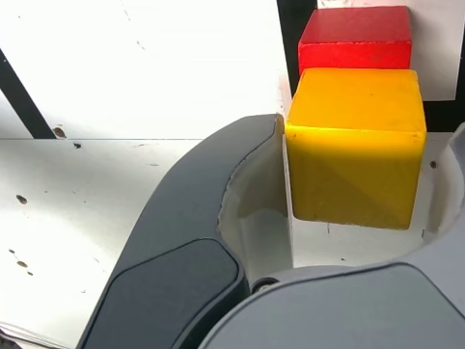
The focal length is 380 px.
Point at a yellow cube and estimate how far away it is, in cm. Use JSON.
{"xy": [356, 127], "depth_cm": 10.5}
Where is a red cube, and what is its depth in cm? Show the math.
Position in the image: (341, 37)
Edge pixels: (299, 43), (411, 36)
Size in the image = √((411 − 299)² + (43 − 36)²) = 112 px
True size ≈ 3.9 cm
Distance = focal length × true size / size in the image = 380 × 3.9 / 112 = 13.2 cm
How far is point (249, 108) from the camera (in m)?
0.206
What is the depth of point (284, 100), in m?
0.198
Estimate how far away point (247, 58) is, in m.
0.188
